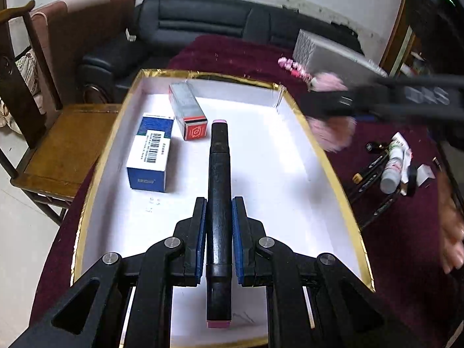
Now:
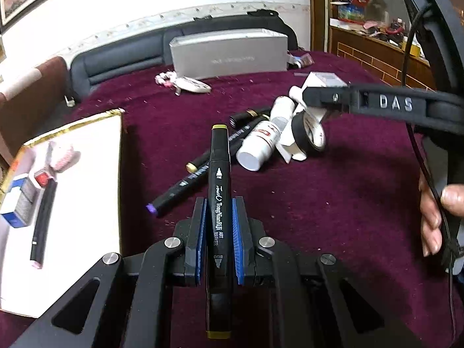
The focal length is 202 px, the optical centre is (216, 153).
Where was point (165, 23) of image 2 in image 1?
out of view
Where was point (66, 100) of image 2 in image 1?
[127, 33]
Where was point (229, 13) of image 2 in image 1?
[315, 16]
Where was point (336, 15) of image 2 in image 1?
[410, 64]
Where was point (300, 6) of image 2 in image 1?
[377, 37]
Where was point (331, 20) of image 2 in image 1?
[403, 65]
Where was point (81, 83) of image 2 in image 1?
[150, 22]
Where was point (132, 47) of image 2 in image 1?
[216, 8]
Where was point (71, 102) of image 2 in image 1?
[133, 37]
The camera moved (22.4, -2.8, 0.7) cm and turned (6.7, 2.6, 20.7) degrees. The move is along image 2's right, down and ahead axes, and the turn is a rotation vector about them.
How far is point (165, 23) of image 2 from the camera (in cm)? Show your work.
In image 1: out of view, so can't triangulate
Depth ~ 135.3 cm
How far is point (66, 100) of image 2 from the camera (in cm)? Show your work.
In image 1: (127, 33)
Lens distortion: too large to triangulate
Depth ~ 120.7 cm
